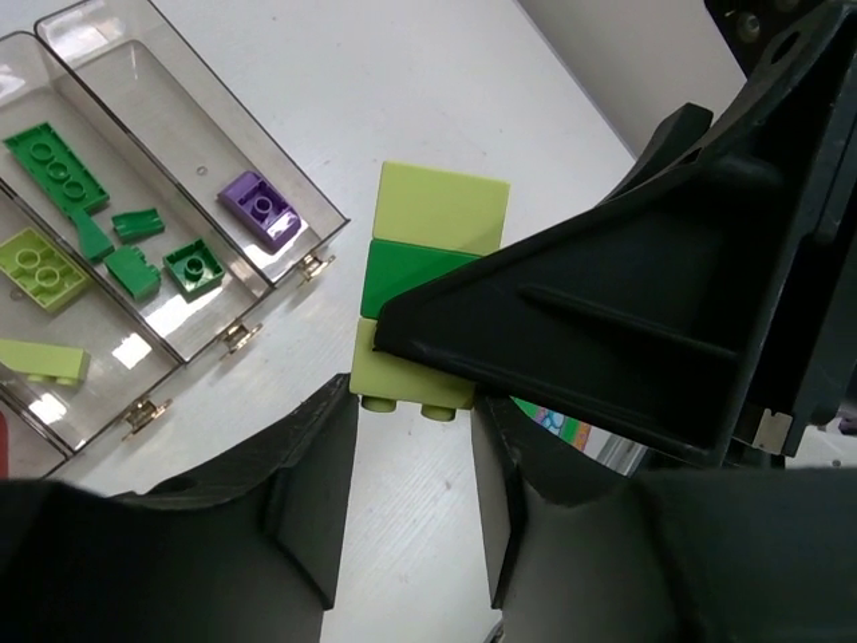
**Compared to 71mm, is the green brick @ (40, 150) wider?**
No.

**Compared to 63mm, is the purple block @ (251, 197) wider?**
No.

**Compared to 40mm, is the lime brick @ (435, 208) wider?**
No.

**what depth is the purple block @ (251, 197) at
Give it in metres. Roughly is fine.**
0.42m.

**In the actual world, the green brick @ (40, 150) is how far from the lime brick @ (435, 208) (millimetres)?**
377mm.

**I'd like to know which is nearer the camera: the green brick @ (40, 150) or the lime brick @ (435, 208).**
The lime brick.

